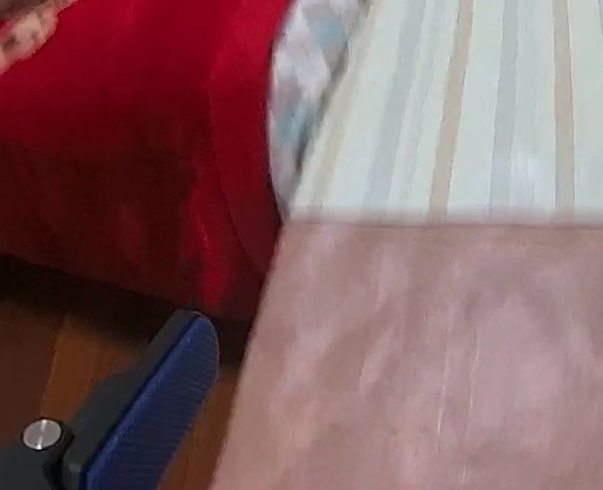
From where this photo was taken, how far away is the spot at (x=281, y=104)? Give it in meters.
0.435 metres
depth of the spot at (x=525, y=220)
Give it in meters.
0.332 metres
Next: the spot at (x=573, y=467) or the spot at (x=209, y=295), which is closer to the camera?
the spot at (x=573, y=467)
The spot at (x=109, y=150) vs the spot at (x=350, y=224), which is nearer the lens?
the spot at (x=350, y=224)
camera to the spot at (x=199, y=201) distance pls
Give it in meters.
0.516 metres
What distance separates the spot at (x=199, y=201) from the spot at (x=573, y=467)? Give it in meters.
0.382 metres
